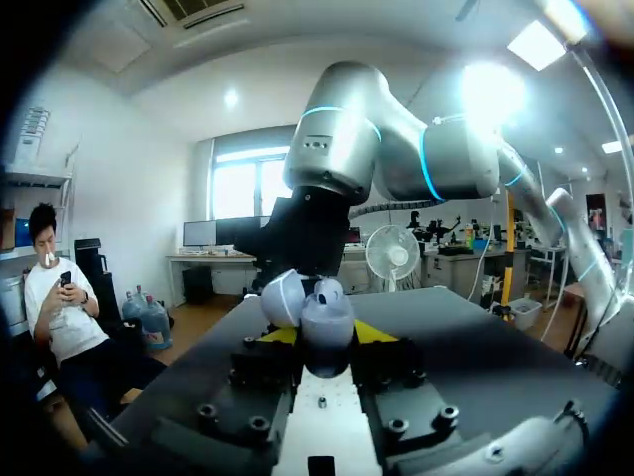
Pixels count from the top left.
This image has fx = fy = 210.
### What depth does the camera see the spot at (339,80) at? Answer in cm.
It's roughly 19.3 centimeters from the lens.

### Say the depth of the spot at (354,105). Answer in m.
Somewhere near 0.184 meters.

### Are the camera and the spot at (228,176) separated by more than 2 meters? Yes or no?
Yes

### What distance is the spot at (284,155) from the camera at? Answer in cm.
About 290.9 centimeters.

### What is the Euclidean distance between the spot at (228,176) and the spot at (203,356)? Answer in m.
Approximately 3.200 meters.

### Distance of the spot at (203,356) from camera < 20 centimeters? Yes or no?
No

